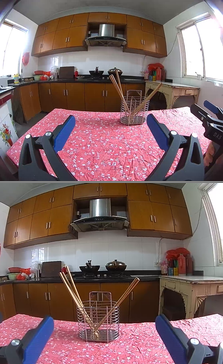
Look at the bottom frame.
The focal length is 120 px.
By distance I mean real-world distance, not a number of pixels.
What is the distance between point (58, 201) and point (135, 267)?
1.767m

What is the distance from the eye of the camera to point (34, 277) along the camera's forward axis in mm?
2047

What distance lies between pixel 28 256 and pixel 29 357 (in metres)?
2.714

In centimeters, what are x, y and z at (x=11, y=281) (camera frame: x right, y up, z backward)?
(-165.6, -10.1, -155.0)

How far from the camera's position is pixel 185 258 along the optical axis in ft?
5.611

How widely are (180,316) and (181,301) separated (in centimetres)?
46.4

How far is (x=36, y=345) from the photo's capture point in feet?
0.226

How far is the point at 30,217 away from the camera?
5.745ft

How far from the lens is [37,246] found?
2.137 m

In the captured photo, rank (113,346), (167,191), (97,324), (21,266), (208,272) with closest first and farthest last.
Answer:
(113,346), (97,324), (208,272), (167,191), (21,266)

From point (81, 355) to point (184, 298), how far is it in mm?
870

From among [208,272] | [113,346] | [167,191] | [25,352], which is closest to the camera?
[25,352]

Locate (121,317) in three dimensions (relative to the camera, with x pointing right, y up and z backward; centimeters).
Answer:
(13.4, -57.8, -155.0)

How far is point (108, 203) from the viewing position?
1793 millimetres

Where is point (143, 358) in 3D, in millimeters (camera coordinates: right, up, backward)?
(93, -236, -276)

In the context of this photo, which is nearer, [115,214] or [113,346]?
[113,346]

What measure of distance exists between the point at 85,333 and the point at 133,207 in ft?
6.070

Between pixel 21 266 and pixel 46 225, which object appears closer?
pixel 46 225

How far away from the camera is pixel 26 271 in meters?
1.991

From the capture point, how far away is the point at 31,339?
6.7cm

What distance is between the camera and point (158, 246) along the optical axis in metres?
2.080

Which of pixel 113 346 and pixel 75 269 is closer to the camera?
pixel 113 346

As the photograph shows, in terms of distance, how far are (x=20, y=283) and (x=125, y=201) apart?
7.200 ft
